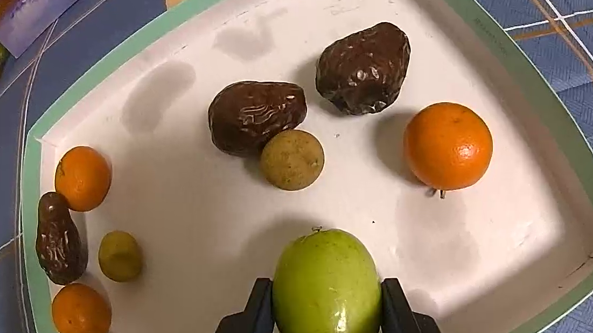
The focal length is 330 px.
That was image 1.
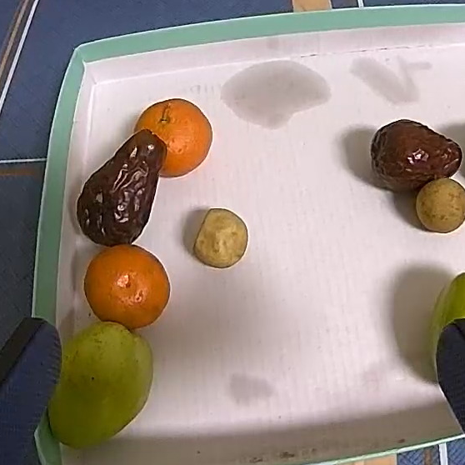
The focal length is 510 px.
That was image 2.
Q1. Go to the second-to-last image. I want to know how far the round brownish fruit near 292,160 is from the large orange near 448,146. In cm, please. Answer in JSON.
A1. {"result_cm": 5.9}

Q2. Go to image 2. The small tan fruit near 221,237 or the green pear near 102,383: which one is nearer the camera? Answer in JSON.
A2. {"result": "green pear"}

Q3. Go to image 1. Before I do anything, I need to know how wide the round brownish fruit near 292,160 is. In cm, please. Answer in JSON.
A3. {"result_cm": 2.5}

